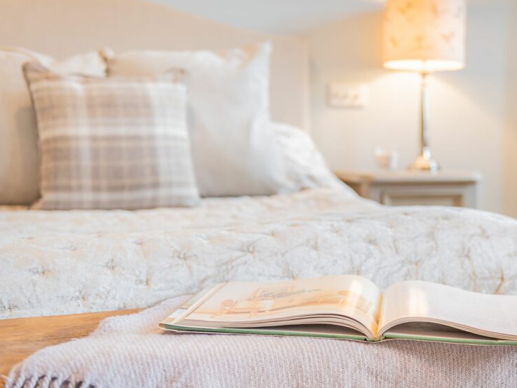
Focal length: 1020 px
- Tell me if the beige checked pillow near x=112, y=141 is wider than 0.81 feet.
- yes
- Which of the table lamp and the beige checked pillow near x=112, y=141 is the camera farther from?
- the table lamp
